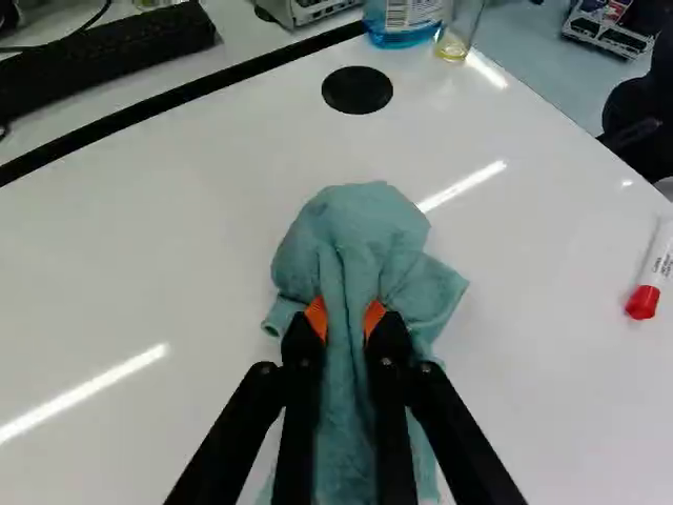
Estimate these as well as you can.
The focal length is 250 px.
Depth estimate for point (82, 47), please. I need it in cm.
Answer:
The depth is 31.0 centimeters.
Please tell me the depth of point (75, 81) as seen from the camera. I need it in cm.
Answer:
Maybe 30.1 centimeters.
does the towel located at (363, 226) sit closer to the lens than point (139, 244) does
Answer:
yes
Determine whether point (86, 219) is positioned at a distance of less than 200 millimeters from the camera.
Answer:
no
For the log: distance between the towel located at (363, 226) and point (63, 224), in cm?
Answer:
Roughly 30.7 centimeters.
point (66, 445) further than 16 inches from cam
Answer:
no
